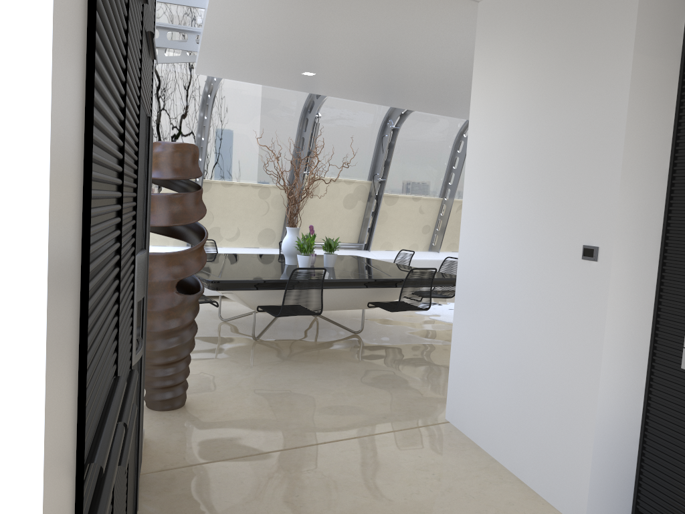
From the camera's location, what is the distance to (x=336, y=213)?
32.6 ft

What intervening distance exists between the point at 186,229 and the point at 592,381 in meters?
2.85

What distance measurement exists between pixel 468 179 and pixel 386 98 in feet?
12.9

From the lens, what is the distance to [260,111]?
342 inches

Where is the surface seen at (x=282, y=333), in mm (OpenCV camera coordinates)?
(-676, 865, 6700)

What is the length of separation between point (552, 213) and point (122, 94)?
2.40 m

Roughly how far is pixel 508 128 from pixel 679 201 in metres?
1.17

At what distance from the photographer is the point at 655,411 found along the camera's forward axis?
280 centimetres

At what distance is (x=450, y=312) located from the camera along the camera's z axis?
8787 mm

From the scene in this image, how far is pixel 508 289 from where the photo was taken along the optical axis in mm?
3541

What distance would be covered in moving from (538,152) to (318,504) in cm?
220

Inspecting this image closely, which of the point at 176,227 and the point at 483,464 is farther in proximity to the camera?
the point at 176,227

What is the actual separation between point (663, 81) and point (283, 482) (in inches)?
107

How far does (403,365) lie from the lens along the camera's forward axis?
565cm

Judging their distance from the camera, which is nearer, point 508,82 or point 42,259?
point 42,259

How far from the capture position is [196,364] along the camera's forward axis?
5252mm

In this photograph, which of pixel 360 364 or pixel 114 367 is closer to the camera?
pixel 114 367

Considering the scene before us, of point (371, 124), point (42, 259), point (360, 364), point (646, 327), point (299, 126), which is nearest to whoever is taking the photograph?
point (42, 259)

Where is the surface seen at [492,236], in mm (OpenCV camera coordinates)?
(946, -129, 3737)

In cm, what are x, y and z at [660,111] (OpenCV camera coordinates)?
(146, -67, 273)

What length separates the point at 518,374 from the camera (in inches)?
134

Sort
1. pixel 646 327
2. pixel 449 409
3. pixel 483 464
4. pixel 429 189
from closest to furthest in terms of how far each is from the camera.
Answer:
1. pixel 646 327
2. pixel 483 464
3. pixel 449 409
4. pixel 429 189

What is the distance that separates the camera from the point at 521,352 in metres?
3.39
